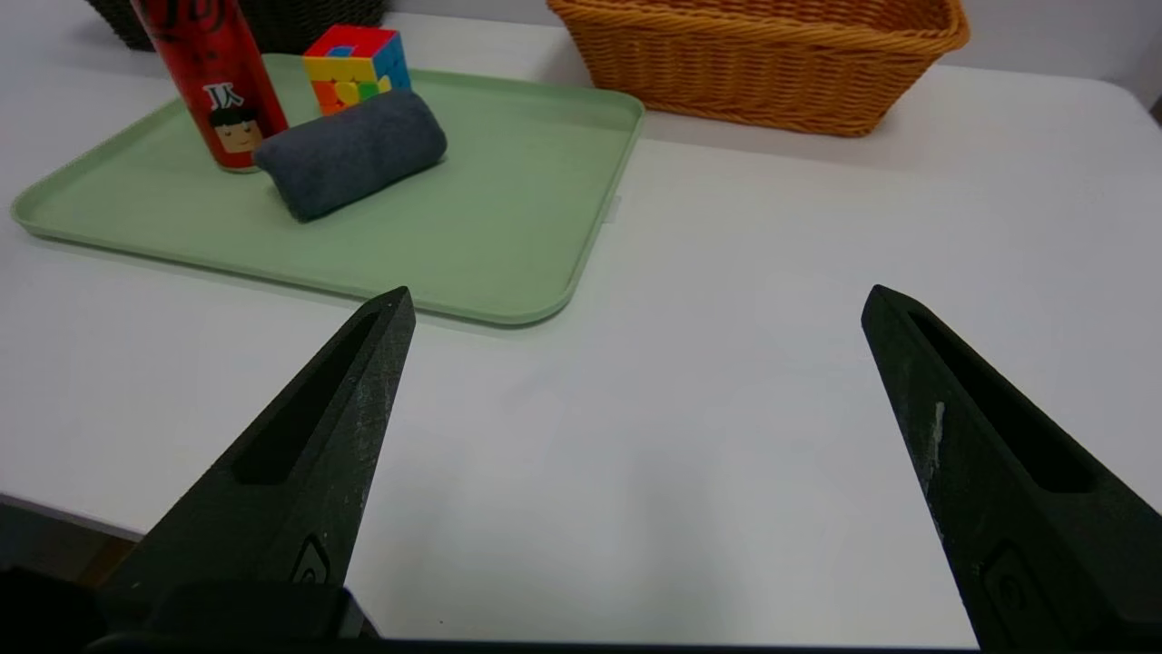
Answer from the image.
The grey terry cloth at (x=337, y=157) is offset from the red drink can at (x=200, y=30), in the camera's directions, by 77 millimeters to the right, 73 millimeters down and 16 millimeters forward.
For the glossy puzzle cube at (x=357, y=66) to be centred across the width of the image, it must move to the right.
